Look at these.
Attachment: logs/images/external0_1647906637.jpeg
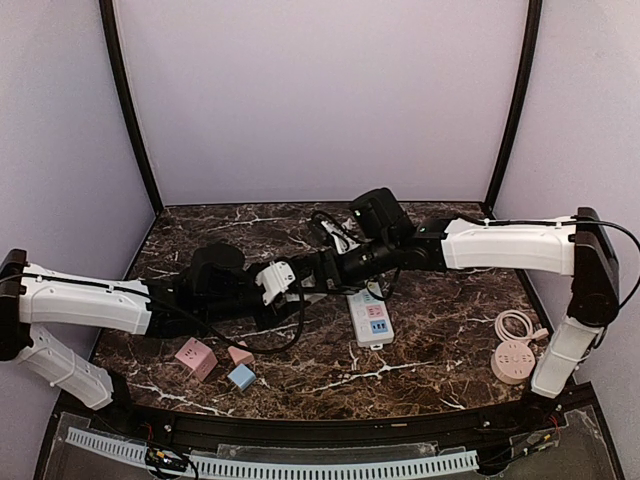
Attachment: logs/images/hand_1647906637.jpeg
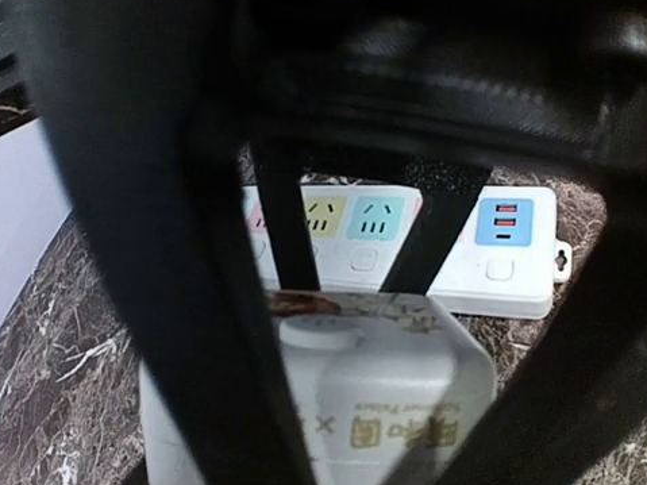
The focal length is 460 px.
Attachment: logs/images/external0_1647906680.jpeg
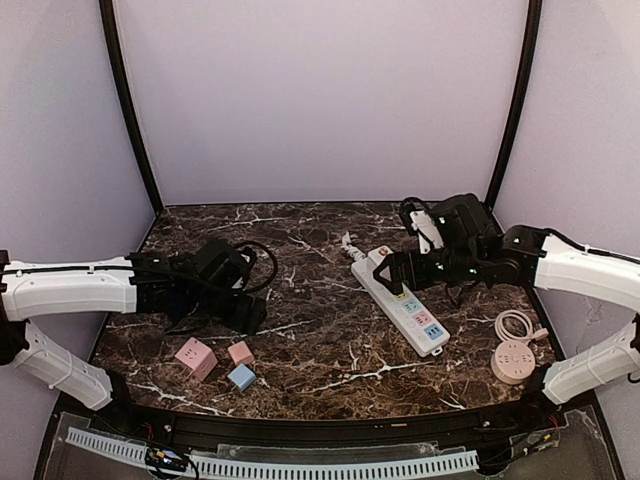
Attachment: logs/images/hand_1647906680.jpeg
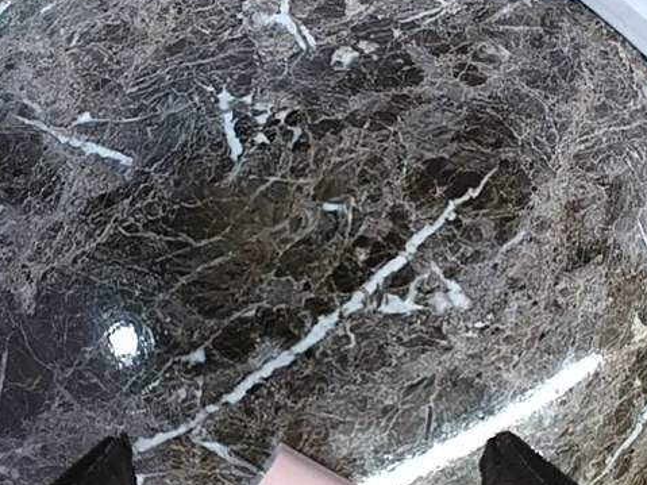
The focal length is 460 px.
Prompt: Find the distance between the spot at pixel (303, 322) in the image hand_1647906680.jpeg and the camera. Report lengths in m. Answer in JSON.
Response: {"value_m": 0.210}

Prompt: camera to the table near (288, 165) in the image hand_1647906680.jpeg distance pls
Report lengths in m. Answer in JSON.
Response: {"value_m": 0.221}

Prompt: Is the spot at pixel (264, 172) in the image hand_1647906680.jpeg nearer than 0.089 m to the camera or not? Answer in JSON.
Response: {"value": false}

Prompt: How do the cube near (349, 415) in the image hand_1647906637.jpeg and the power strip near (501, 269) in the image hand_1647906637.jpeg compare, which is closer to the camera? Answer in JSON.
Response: {"value": "cube"}

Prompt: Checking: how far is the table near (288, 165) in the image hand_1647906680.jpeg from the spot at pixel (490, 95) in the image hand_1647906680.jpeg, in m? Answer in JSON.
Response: {"value_m": 0.117}

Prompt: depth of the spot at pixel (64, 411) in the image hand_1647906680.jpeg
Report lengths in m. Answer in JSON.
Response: {"value_m": 0.197}

